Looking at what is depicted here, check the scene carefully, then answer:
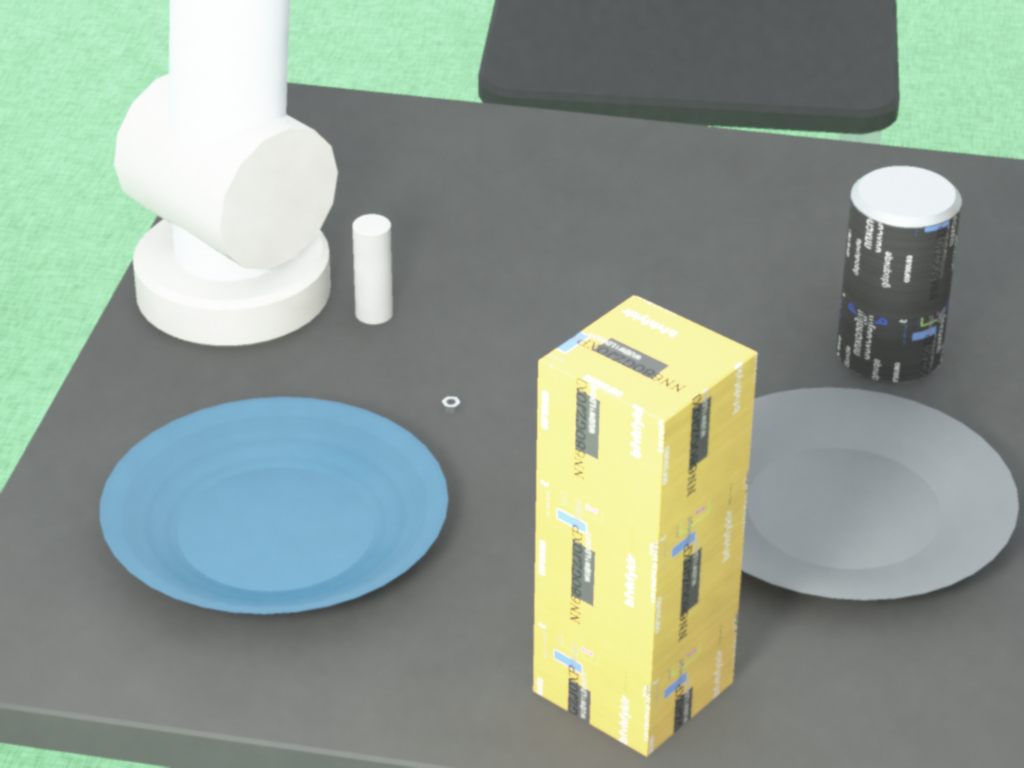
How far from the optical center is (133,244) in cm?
337.4

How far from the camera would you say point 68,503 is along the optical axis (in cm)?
155.6

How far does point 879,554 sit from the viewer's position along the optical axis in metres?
1.518

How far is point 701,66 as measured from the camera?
2818 millimetres

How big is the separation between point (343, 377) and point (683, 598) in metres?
0.380

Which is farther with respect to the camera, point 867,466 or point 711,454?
point 867,466

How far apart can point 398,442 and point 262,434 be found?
83 millimetres

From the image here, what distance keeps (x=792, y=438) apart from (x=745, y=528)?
9.1 centimetres

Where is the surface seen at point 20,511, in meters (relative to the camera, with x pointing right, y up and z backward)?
(-0.284, -0.074, -1.550)

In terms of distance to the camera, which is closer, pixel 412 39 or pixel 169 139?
pixel 169 139

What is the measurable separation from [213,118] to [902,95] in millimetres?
2207

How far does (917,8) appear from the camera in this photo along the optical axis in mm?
3897

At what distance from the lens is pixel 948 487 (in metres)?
1.563

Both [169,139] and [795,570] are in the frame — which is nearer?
[795,570]

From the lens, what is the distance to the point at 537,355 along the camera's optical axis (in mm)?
1680

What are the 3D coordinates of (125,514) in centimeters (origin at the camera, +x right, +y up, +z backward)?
(-21.9, -7.4, -152.0)

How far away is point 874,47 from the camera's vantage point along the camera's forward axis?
285.4cm

